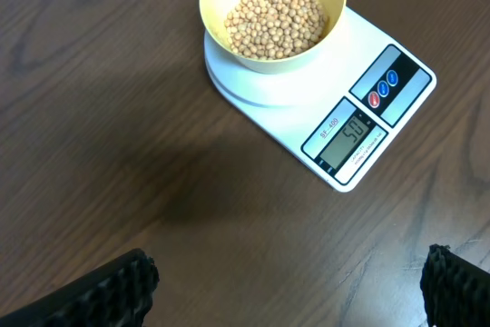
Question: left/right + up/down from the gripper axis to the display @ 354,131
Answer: In the gripper's own frame, pointing the fingers straight at the display @ 354,131 calls for a shift of 0.061 m right and 0.022 m down.

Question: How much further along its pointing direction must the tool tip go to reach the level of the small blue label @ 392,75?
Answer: I'd say 0.224 m.

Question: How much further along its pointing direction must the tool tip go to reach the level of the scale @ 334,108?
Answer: I'd say 0.203 m.

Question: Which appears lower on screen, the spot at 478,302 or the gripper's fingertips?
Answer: In the shot, the spot at 478,302 appears lower than the gripper's fingertips.

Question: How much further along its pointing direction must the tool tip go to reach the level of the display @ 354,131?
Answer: I'd say 0.192 m.

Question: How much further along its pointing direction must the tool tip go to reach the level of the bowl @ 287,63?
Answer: I'd say 0.176 m.

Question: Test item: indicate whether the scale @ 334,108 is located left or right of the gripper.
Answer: For the scale @ 334,108, it's right.

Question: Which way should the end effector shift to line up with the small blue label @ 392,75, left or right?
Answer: Should be right.

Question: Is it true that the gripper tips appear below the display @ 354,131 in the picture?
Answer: Yes.

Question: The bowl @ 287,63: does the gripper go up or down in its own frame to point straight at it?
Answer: In gripper coordinates, pointing straight at the bowl @ 287,63 requires the gripper to move up.

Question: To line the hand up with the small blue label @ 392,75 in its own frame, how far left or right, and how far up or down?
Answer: Move the gripper 0.100 m right and 0.023 m up.

